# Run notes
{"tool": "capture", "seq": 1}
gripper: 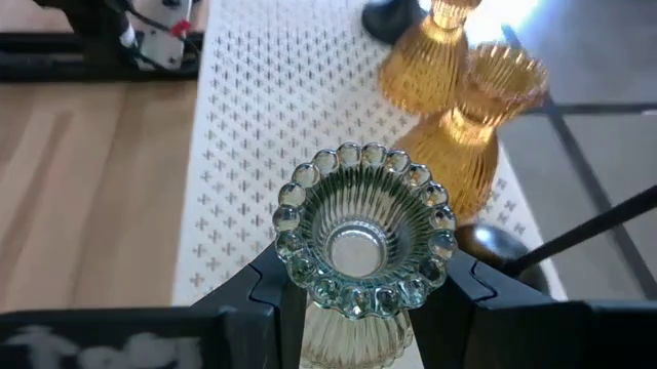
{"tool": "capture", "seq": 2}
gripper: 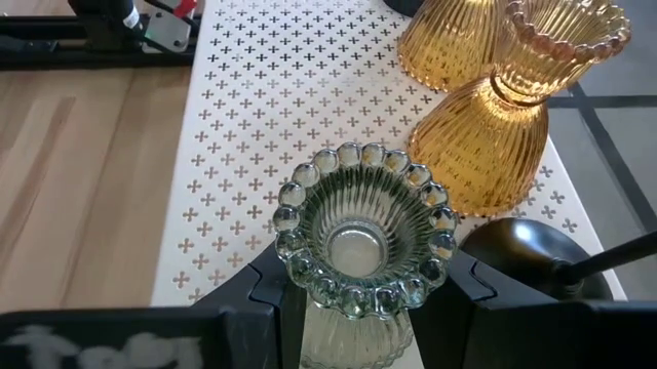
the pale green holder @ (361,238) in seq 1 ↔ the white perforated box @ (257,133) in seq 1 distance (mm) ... 161
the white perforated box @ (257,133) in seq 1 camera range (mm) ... 226
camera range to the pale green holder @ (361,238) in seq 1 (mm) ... 83
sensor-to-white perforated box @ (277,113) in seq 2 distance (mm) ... 198
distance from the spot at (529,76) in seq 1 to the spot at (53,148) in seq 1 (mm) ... 449
